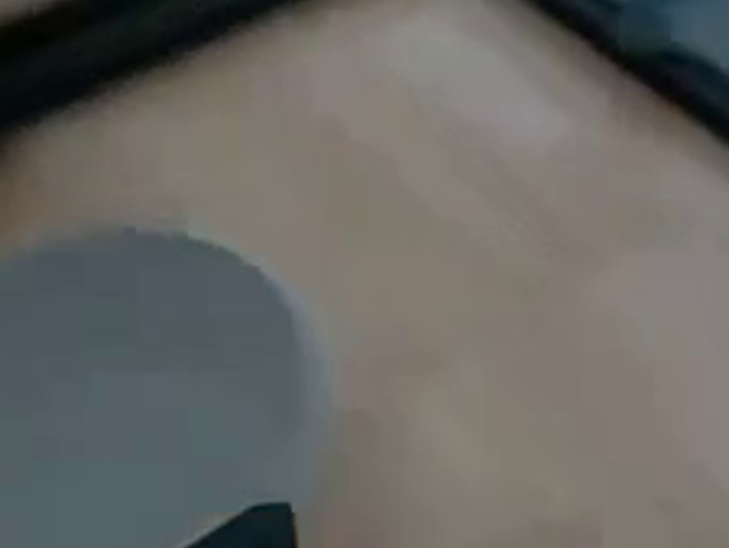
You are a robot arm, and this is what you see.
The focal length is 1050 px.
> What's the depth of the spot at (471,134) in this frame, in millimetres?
It's about 524 millimetres away.
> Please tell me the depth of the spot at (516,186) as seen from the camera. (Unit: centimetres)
Approximately 49.4 centimetres.
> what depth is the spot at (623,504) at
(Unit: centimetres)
About 37.3 centimetres from the camera.
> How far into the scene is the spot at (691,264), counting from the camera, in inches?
Estimated at 17.6 inches.
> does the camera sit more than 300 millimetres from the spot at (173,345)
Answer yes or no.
yes
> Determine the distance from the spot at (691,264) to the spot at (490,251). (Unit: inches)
~3.4 inches
